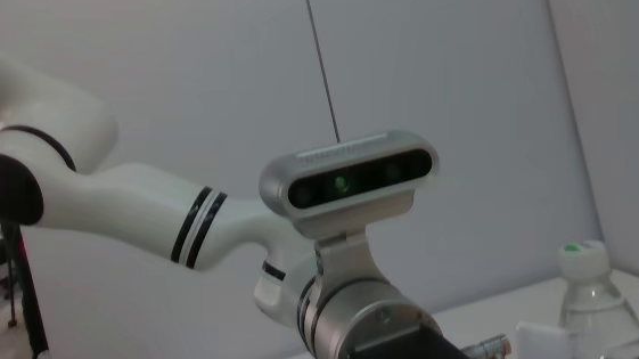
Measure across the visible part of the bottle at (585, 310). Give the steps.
Physical size: about 4.5 cm
Opposite edges: (560, 321), (622, 295)
Size in the image = sqrt((622 - 560)^2 + (321 - 295)^2) = 67 px
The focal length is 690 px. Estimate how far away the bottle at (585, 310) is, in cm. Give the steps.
Distance = focal length * physical size / size in the image = 690 * 4.5 / 67 = 46.3 cm
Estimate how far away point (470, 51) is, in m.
0.960
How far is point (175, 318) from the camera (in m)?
0.871
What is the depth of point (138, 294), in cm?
86.1
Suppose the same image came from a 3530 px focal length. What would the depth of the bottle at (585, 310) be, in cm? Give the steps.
Distance = focal length * physical size / size in the image = 3530 * 4.5 / 67 = 237.1 cm
